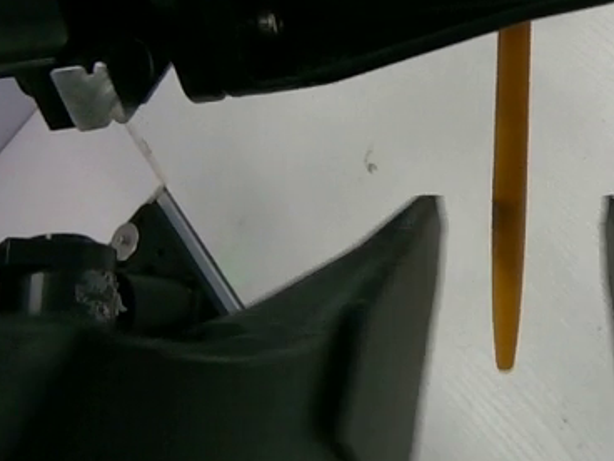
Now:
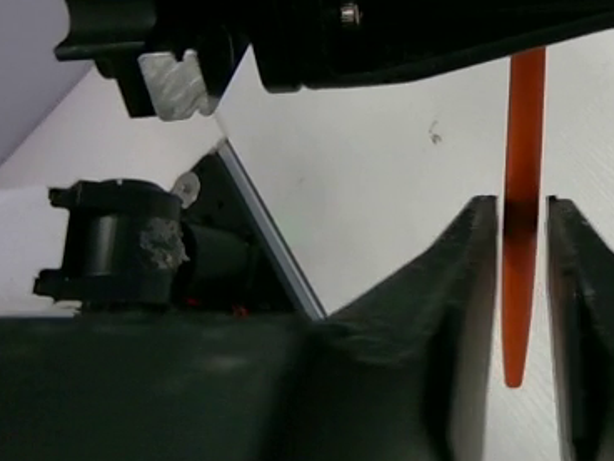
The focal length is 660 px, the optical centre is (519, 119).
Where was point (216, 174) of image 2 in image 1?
[155, 223]
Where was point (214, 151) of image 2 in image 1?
[152, 200]
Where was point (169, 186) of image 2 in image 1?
[106, 239]
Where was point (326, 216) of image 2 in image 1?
[268, 254]
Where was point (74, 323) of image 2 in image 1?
on the gripper
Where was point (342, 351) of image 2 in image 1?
on the gripper
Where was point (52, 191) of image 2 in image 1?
out of view
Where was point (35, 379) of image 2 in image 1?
on the gripper
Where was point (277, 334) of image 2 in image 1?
on the gripper
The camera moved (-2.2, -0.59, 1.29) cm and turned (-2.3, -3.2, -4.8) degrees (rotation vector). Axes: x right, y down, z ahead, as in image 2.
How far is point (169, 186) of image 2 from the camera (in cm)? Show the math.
Same point in image 1: (106, 239)
Lens distortion: too large to triangulate
Depth by eye ≈ 54.5 cm
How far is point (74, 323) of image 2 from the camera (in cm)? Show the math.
Same point in image 1: it moves with the camera, so can't triangulate
Depth by eye ≈ 3.5 cm
